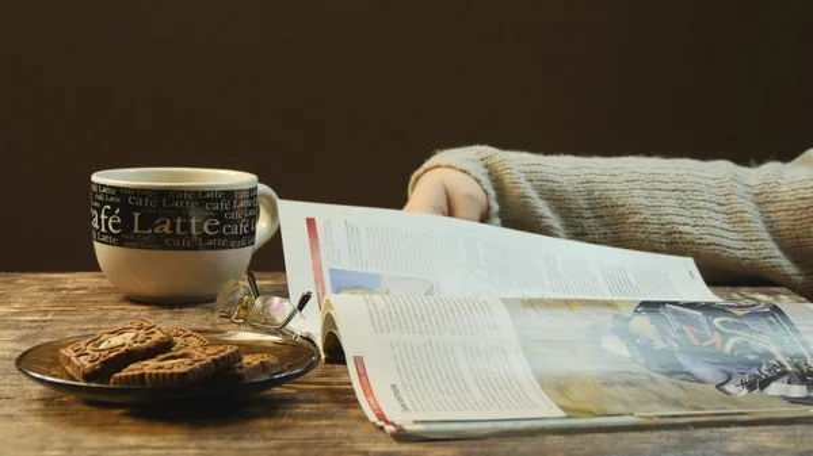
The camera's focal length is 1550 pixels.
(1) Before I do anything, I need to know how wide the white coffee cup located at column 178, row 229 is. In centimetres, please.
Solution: 11.9 centimetres
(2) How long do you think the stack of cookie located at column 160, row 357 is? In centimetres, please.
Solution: 11.2 centimetres
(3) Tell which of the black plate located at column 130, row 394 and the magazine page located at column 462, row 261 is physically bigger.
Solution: the magazine page
